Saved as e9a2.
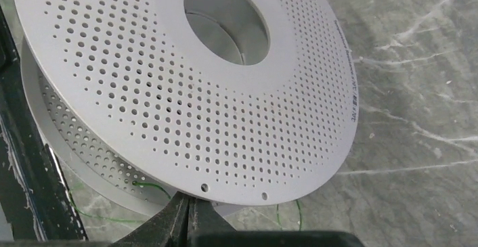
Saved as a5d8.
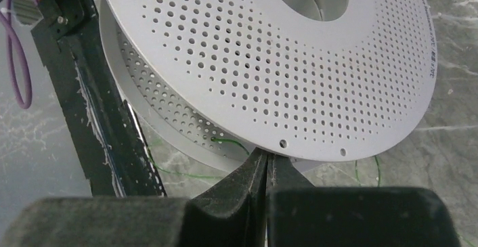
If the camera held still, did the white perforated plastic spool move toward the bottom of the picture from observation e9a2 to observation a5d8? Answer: no
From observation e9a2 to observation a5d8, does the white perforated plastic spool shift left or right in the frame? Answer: right
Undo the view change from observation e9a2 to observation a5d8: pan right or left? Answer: right
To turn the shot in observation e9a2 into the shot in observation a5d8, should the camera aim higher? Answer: no
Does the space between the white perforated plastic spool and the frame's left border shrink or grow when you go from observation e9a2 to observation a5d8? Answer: grow
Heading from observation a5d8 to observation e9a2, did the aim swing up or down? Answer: up
